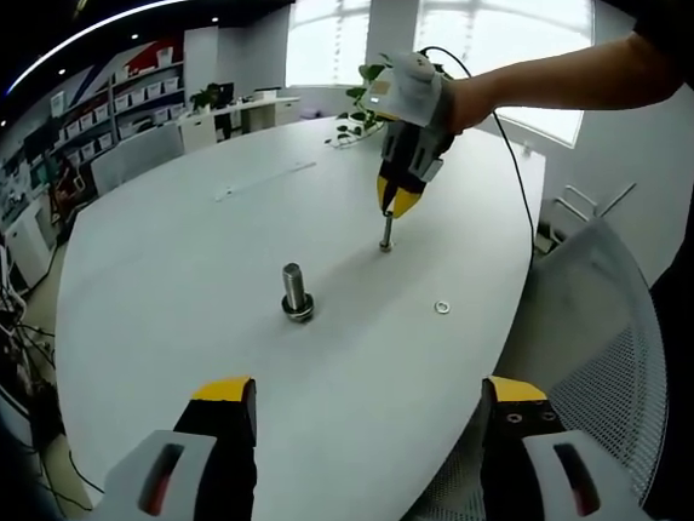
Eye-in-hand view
how much further is the small bolt at 385,232 than the large bolt at 296,291 from the cam
a: 332 mm
b: 190 mm
c: 578 mm
d: 109 mm
d
Need depth of pixel 273,416 from the camera.
a: 191 mm
b: 130 mm
a
Work out whether pixel 273,167 or pixel 458,233 is the more distant one.
a: pixel 458,233
b: pixel 273,167
b
Given pixel 144,225 and pixel 287,451, return the one farther from the camera.
a: pixel 287,451
b: pixel 144,225
b
